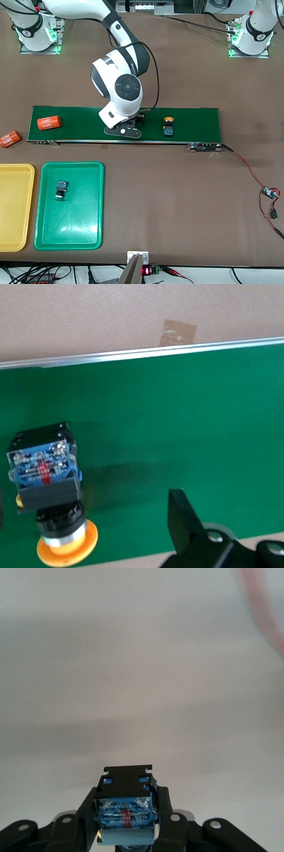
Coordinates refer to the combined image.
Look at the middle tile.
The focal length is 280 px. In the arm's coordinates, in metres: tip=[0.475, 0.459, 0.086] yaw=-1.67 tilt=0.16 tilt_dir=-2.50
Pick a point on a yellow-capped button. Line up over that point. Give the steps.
Yellow-capped button: at (45, 473)
Spot straight below the gripper: (86, 475)
Error right in the image ≈ -0.022 m
Error up in the image ≈ 0.021 m
Image right, in the arm's axes = (cos(yaw), sin(yaw)) = (cos(-1.67), sin(-1.67)) = (-0.099, -0.995)
Image up, in the arm's axes = (-sin(yaw), cos(yaw)) = (0.995, -0.099)
Move = error right × image right + error up × image up = -0.022 × (-0.099, -0.995) + 0.021 × (0.995, -0.099) = (0.023, 0.020) m
Goal = tip + move = (0.475, 0.459) + (0.023, 0.020) = (0.498, 0.479) m
Distance to move = √(0.023² + 0.020²) = 0.030 m
Lined up to begin with (within 0.02 m)? 0.030 ≥ 0.02, so no
